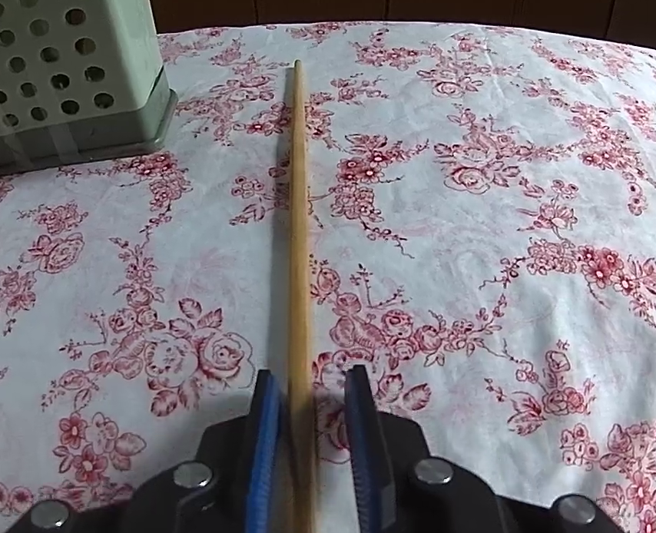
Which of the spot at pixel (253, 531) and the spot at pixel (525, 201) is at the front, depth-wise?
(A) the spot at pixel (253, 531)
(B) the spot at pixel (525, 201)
A
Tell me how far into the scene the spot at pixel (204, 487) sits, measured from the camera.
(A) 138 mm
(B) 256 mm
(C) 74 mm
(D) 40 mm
C
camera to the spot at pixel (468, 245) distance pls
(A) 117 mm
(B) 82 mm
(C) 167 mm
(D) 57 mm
C
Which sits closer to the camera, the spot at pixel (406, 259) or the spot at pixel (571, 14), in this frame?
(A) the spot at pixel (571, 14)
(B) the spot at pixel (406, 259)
B
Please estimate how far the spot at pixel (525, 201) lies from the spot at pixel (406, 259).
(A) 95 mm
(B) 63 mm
B
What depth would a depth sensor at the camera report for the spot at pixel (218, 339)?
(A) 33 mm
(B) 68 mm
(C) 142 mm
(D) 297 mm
C
